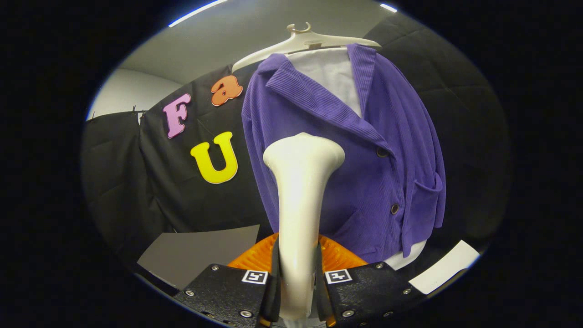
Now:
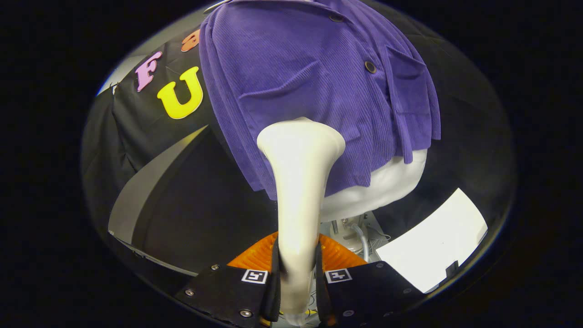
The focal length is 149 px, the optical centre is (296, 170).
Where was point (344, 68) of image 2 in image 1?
[378, 213]
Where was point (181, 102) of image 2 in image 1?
[216, 167]
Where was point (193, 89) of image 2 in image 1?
[228, 158]
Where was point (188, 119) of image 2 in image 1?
[223, 185]
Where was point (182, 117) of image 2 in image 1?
[217, 183]
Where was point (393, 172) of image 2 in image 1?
[398, 263]
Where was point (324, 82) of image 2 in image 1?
[361, 223]
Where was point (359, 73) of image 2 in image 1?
[388, 217]
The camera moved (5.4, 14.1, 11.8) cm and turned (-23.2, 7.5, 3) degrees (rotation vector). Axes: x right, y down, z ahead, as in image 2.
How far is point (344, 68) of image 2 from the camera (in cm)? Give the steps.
In image 1: (378, 213)
Lens distortion: too large to triangulate
Estimated depth ≈ 14.9 cm
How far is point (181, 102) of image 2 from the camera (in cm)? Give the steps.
In image 1: (216, 167)
Lens distortion: too large to triangulate
Estimated depth ≈ 55.7 cm
